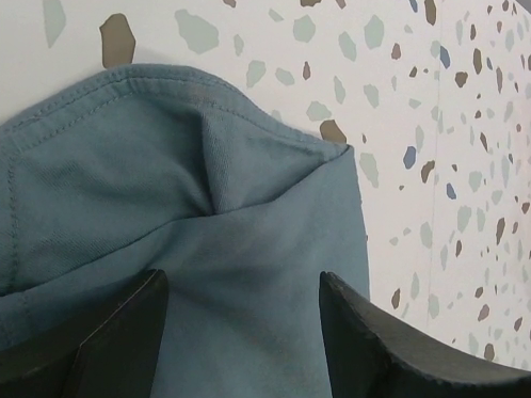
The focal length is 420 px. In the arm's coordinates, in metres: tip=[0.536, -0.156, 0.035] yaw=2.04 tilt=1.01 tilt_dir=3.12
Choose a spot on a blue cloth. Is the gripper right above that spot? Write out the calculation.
Blue cloth: at (193, 229)
Going straight down, the gripper lands at: (219, 275)
Gap right in the image: about -0.011 m
Gap up in the image: about 0.017 m
Image right, in the arm's axes = (cos(yaw), sin(yaw)) = (cos(2.04), sin(2.04)) = (-0.452, 0.892)
Image up, in the arm's axes = (-sin(yaw), cos(yaw)) = (-0.892, -0.452)
Move = gap right * image right + gap up * image up = -0.011 * (-0.452, 0.892) + 0.017 * (-0.892, -0.452) = (-0.010, -0.017) m
Target = tip + move = (0.536, -0.156) + (-0.010, -0.017) = (0.526, -0.173) m
Distance to move = sqrt((-0.010)^2 + (-0.017)^2) = 0.01972 m
Lined up (within 0.02 m)? 0.01972 < 0.02, so yes
